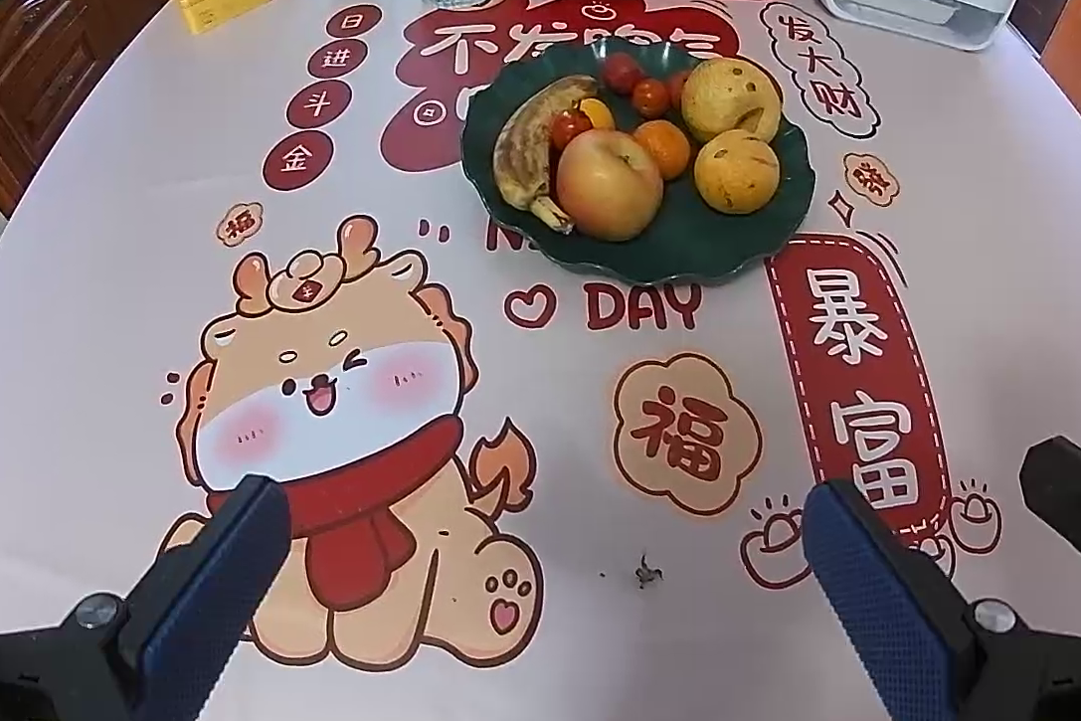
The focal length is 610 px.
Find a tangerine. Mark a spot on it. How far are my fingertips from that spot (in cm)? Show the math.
Where the fingertips would meet: at (538, 468), depth: about 13.1 cm
Tangerine: at (665, 148), depth: about 37.0 cm
Ahead = object depth - fingertip depth = 37.0 - 13.1 = 23.9 cm
Right of the fingertips: about 8.0 cm
Down from the fingertips: about -13.6 cm
Distance = sqrt(ahead^2 + right^2 + down^2) = sqrt(23.9^2 + 8.0^2 + (-13.6)^2) = 28.6 cm
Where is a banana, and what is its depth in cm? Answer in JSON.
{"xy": [529, 143], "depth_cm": 37.0}
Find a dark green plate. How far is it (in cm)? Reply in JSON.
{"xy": [673, 258], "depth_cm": 35.7}
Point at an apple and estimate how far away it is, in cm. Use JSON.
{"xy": [609, 185], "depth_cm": 32.9}
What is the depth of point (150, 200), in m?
0.403
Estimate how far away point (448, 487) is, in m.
0.292
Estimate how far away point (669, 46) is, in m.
0.453
